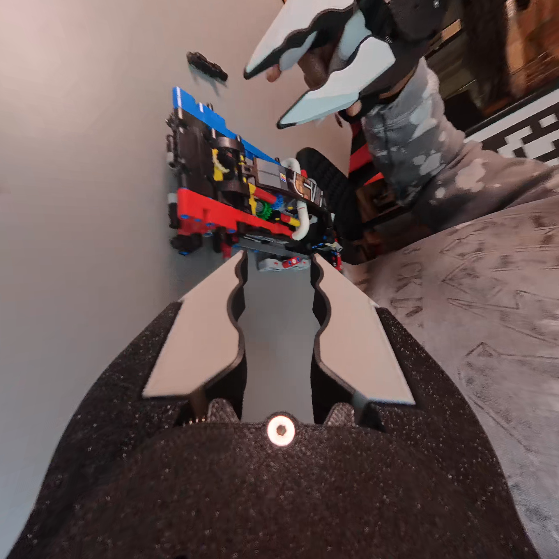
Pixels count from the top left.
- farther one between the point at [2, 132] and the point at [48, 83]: The point at [48, 83]
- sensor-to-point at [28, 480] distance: 9 cm
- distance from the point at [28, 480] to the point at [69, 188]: 14 cm
